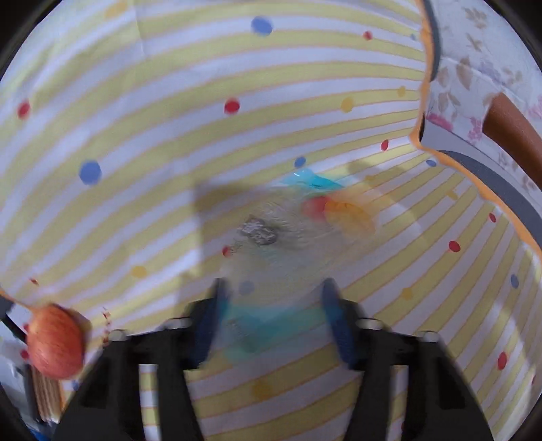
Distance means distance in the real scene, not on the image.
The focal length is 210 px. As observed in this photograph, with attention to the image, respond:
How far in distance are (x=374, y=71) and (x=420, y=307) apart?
0.20 metres

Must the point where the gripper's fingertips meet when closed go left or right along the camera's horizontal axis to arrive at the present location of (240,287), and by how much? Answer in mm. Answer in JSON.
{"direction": "left", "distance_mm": 23}

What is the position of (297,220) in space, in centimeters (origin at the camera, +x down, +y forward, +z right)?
(-0.9, 17.1, 2.1)

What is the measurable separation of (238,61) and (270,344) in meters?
0.17

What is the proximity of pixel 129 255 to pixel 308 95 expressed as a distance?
18.1 cm

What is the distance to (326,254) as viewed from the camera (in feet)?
0.49

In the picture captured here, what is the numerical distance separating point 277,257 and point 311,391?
96 mm

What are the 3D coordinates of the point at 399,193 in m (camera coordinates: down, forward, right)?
(-0.037, 0.176, 0.125)

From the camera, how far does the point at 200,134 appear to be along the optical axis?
0.368 feet

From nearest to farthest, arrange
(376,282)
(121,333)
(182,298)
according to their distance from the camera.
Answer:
(121,333) < (376,282) < (182,298)

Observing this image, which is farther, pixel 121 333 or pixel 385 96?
pixel 385 96

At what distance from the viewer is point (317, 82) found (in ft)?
0.39

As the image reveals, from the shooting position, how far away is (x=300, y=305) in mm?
127

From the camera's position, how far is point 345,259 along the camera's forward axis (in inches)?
5.67

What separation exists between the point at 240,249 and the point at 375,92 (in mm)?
189

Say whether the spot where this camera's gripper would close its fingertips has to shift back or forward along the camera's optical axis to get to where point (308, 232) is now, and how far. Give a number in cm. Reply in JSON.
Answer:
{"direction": "forward", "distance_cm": 3.3}

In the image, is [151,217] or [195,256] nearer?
[151,217]

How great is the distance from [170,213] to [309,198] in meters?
0.12

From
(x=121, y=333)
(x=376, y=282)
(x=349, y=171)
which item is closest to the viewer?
(x=121, y=333)

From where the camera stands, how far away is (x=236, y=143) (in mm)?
129

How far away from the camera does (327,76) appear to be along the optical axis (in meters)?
0.12

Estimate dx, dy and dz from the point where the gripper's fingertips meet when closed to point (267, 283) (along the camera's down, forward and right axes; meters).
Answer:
(0.002, 0.011, -0.003)

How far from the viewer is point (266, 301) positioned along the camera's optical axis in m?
0.13

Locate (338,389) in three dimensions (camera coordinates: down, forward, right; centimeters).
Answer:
(8.7, 8.7, 3.6)

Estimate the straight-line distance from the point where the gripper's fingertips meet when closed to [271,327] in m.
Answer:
0.03

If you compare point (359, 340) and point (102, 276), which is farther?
point (102, 276)

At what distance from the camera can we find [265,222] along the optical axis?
174 millimetres
